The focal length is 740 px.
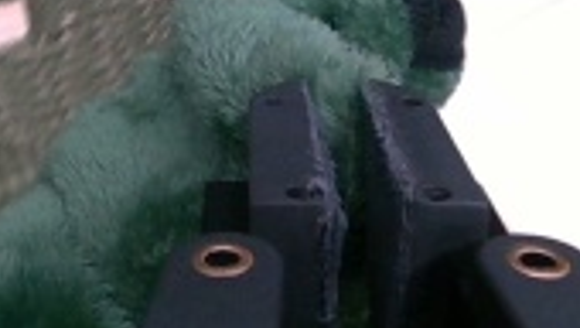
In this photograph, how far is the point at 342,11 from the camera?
0.456ft

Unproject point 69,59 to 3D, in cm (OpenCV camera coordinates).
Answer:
(-10.4, -4.9, 34.4)

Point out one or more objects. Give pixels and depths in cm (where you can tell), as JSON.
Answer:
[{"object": "plush fabric", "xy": [220, 52]}, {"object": "black cuff", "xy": [421, 1], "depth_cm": 13.5}]

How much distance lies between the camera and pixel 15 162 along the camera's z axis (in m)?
0.364

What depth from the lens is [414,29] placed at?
13.4 centimetres

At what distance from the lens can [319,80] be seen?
4.77 inches

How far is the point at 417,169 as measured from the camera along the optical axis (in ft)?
0.281

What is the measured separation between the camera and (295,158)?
0.290ft

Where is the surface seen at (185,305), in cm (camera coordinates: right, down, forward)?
(-0.9, 1.2, 6.6)

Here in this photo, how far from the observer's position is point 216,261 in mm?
74

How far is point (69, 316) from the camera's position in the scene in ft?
0.383

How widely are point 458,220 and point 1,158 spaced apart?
327 mm
